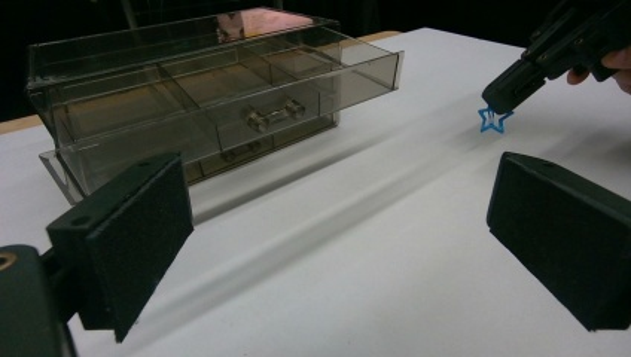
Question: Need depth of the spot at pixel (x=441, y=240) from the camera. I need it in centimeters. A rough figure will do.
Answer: ~22 centimeters

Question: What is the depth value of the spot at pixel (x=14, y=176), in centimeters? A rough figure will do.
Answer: ~31 centimeters

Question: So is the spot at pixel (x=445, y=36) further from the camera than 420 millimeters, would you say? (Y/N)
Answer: Y

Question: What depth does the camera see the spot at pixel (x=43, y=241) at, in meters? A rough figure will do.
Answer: ~0.24 meters

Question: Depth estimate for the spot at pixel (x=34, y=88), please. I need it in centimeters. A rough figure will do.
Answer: ~19 centimeters

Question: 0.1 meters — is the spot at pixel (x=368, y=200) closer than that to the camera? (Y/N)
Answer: N

